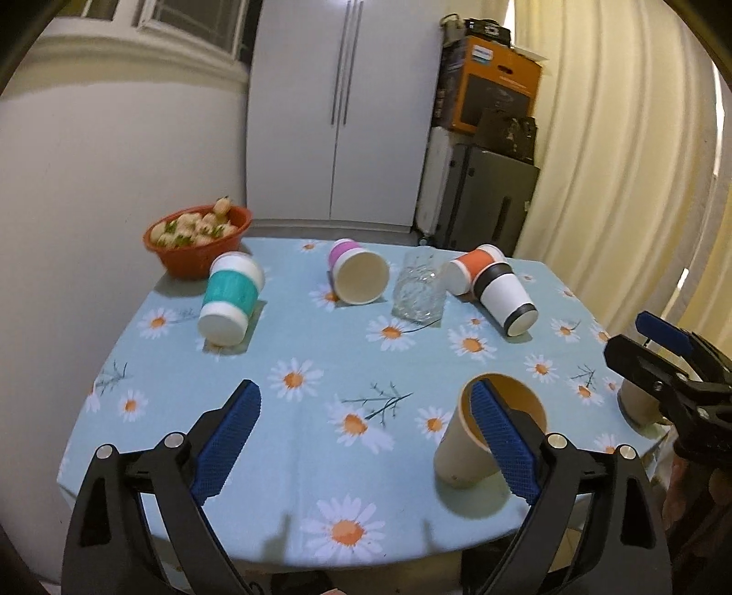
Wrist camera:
What is the direct line distance between the tan paper cup @ (476,451) and the daisy tablecloth @ (320,389) (inches)? Answer: I get 6.4in.
Which sits further from the lens, the point at (525,192) or the orange-banded cup @ (471,270)? Answer: The point at (525,192).
how about the tan paper cup @ (476,451), is it farther than 10in from the camera
(yes/no) Answer: no
is the camera less than 30in away from the black-banded cup @ (508,298)
(yes/no) Answer: yes
Which is at a greater distance from the camera, the pink-banded cup @ (359,277) or the teal-banded cup @ (231,298)? Answer: The pink-banded cup is deeper.
